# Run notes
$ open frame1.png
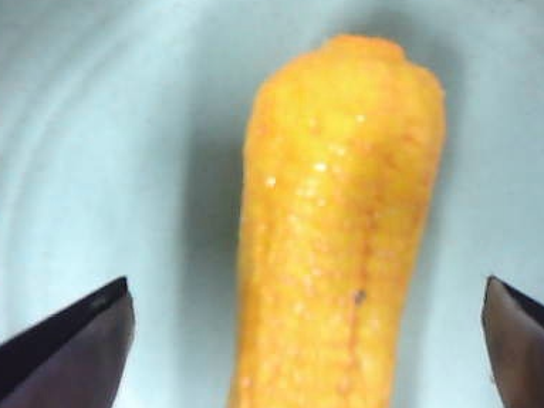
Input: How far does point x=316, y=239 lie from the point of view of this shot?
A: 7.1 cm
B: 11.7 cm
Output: B
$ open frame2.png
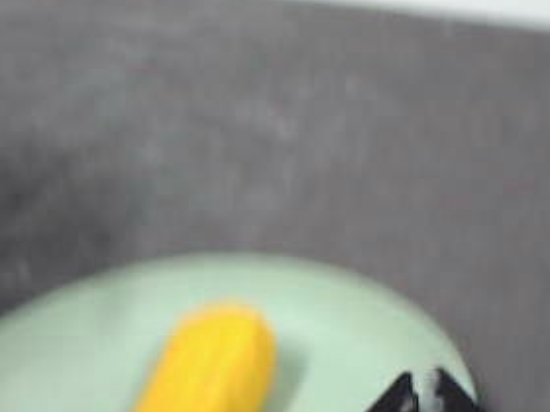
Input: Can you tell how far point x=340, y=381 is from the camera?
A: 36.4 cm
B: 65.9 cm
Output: A
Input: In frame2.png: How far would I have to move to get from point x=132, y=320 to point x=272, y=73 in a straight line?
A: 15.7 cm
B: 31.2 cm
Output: B
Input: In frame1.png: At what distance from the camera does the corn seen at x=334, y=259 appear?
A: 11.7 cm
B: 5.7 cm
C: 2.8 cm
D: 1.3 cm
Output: A
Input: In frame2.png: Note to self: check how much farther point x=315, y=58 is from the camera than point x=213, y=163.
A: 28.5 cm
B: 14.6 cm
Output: B
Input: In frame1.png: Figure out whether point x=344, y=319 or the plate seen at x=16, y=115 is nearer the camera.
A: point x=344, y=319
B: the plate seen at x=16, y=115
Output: A
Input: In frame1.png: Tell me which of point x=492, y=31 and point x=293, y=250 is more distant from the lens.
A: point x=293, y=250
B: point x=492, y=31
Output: B
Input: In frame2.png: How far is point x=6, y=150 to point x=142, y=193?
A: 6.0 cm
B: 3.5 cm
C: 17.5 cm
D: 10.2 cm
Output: D
